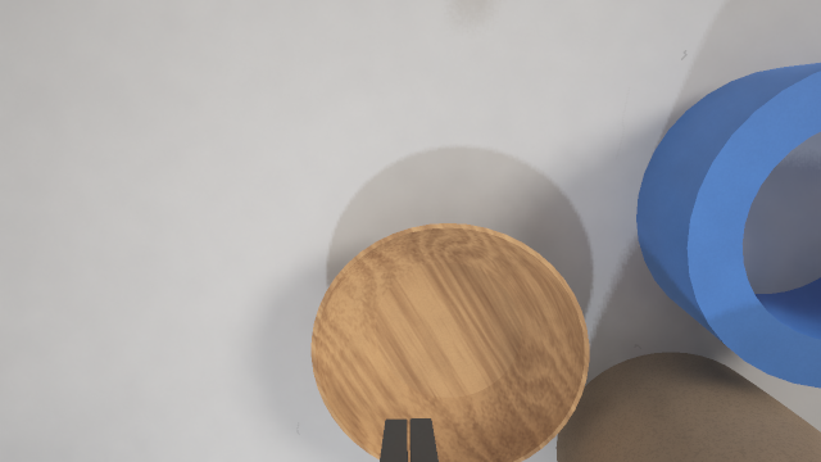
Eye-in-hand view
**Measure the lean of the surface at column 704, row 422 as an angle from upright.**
~3 deg

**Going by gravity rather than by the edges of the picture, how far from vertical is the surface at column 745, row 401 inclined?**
~4 deg

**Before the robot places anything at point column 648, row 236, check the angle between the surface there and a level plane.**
~90 deg

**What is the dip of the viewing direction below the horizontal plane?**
~76 deg

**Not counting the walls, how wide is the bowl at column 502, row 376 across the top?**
~107 mm

